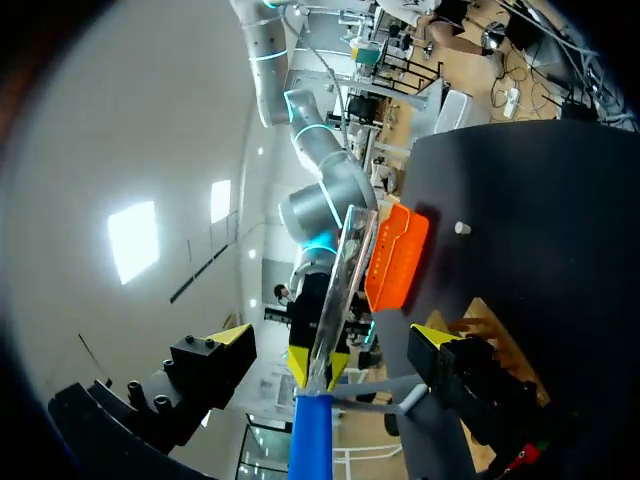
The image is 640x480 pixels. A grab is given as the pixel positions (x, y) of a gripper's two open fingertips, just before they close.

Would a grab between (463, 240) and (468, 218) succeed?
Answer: Yes

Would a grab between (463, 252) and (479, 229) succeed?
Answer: No

